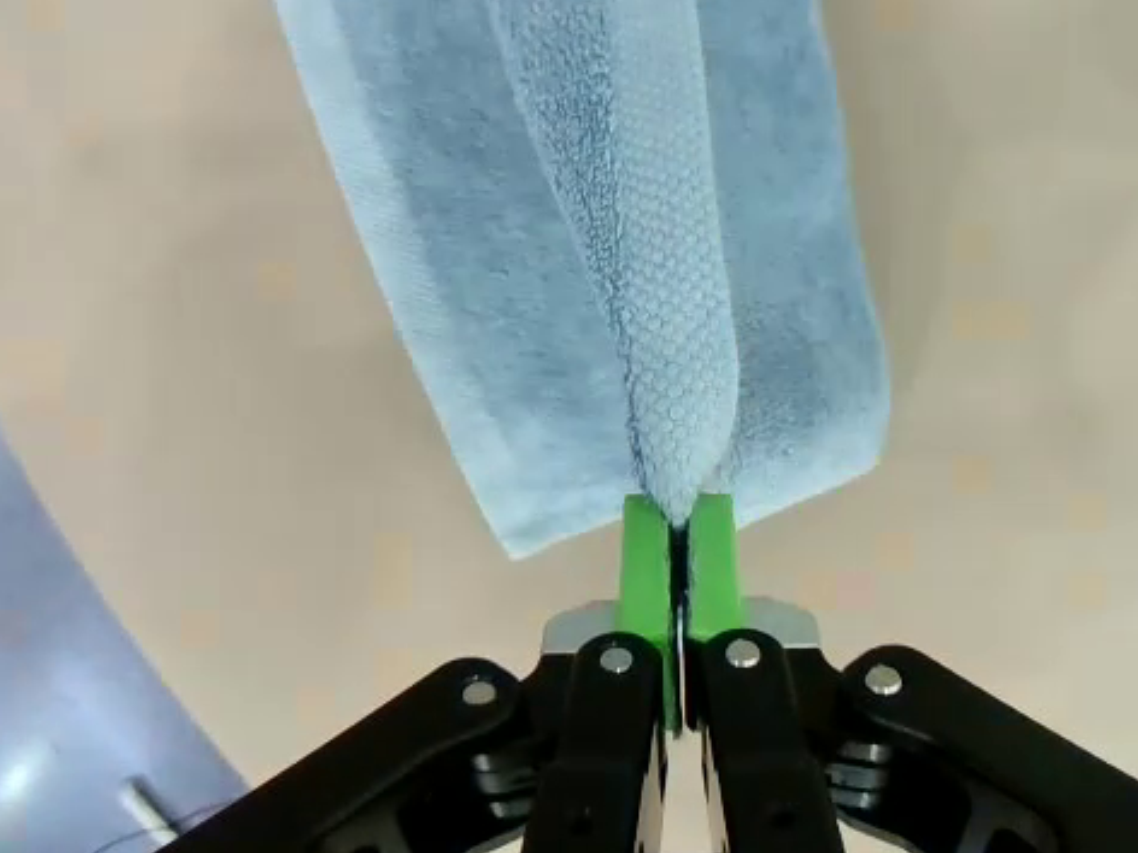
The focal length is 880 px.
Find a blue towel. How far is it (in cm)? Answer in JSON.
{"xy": [712, 348], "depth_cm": 14.5}
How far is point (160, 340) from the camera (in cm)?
29.8
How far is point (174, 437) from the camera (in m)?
0.309
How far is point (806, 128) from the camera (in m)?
0.296
